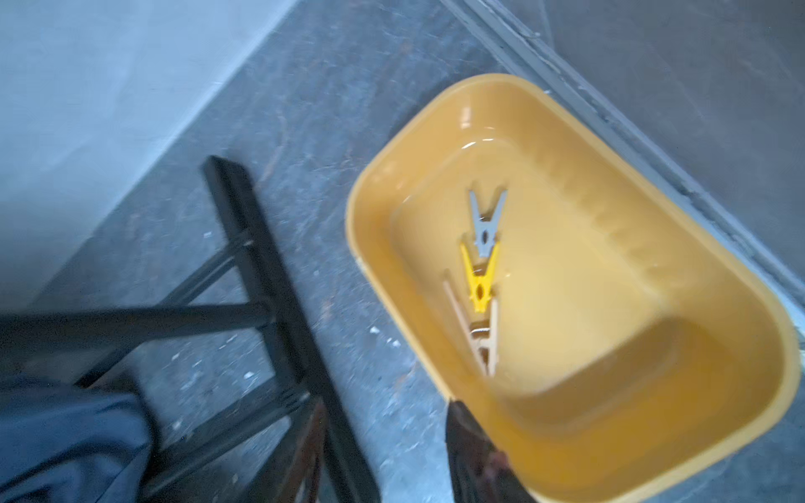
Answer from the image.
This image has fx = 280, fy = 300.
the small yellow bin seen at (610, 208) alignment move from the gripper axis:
152 millimeters right, 26 millimeters up
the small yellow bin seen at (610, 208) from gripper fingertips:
198 millimeters
